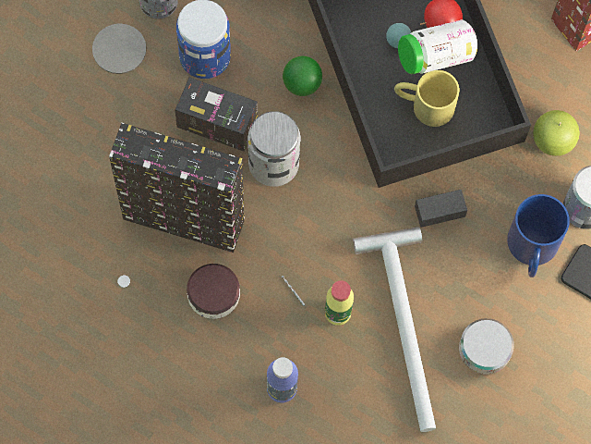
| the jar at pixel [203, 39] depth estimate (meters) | 2.98 |
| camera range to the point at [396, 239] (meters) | 2.99 |
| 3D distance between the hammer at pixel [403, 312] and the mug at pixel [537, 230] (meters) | 0.27 |
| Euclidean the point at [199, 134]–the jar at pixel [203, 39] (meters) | 0.18 |
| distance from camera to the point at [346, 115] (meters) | 3.09 |
